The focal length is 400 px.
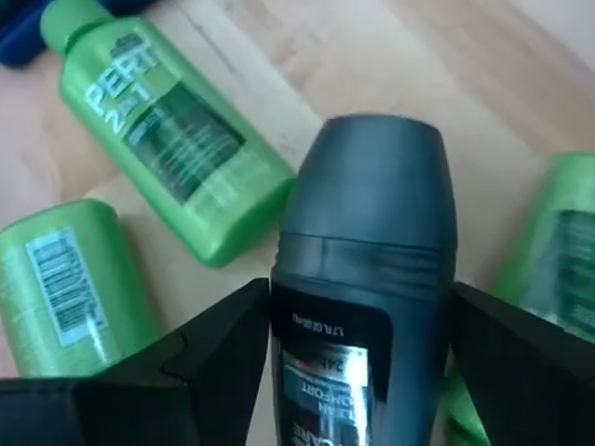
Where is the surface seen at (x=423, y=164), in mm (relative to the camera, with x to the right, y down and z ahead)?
(28, -13, 88)

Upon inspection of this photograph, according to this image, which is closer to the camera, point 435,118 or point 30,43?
point 435,118

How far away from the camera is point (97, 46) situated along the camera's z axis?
0.12 meters

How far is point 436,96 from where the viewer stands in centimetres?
13.1

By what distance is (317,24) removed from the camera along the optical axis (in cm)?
14.2

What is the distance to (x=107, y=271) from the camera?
11.5 cm

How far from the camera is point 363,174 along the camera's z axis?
0.09 meters

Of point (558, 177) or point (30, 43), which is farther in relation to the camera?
point (30, 43)

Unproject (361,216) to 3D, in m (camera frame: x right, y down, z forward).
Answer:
(0.014, -0.001, 0.085)

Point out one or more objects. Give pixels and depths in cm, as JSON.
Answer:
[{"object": "grey tube", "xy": [363, 248], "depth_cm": 8.3}]

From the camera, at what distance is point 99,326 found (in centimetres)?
10.9

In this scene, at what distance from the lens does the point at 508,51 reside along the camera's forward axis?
0.428 feet

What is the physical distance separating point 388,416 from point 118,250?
8.7cm

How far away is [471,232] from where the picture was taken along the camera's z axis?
122 millimetres

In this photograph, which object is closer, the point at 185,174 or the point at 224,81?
the point at 185,174

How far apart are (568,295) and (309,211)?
0.07m

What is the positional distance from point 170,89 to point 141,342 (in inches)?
2.82
